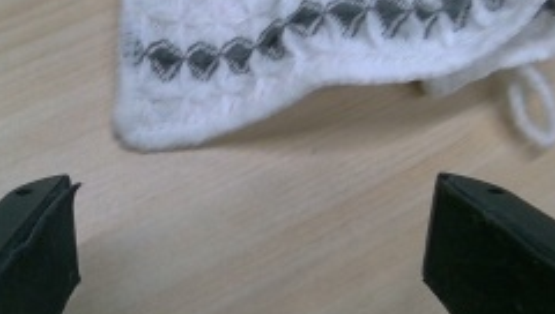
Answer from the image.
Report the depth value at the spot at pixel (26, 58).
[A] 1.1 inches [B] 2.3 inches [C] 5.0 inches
[C] 5.0 inches
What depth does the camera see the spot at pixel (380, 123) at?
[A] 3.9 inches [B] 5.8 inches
[B] 5.8 inches
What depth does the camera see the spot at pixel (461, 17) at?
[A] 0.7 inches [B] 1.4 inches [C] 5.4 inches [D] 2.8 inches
[C] 5.4 inches
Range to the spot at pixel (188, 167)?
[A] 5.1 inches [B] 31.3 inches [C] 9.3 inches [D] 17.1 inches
[A] 5.1 inches
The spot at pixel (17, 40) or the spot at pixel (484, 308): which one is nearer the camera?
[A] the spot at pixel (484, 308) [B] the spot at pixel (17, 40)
[A] the spot at pixel (484, 308)
